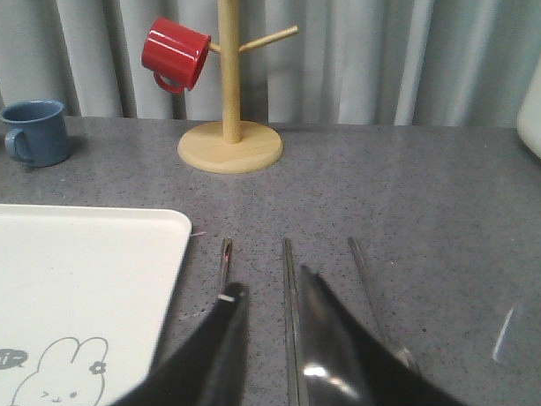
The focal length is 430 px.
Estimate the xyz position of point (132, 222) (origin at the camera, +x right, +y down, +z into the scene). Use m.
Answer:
(-0.146, 0.021, 0.463)

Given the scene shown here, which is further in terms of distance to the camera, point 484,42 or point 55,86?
point 55,86

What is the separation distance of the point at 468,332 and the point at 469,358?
0.026 m

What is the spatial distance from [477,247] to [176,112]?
498 millimetres

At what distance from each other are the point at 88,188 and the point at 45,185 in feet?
0.170

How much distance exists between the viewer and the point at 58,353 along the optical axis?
33.2cm

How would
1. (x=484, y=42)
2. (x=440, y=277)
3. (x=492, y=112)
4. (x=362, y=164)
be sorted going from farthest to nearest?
1. (x=492, y=112)
2. (x=484, y=42)
3. (x=362, y=164)
4. (x=440, y=277)

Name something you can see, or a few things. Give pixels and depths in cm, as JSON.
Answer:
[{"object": "chopsticks", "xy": [290, 319], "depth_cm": 36.4}, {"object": "fork", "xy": [224, 261], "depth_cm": 41.9}, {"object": "spoon", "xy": [362, 266], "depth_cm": 41.6}]

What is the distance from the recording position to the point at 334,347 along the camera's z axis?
8.1cm

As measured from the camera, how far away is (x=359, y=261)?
0.422m

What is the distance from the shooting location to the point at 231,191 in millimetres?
525

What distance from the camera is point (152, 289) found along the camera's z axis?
38.6 cm

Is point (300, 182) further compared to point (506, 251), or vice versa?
point (300, 182)

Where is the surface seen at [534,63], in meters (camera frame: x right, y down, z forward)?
(0.383, -0.202, 0.634)

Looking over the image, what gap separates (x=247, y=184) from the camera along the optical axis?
1.769ft

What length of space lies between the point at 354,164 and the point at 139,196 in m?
0.280

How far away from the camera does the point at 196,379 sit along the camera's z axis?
2.80 inches

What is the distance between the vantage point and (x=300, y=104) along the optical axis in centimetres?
69.5
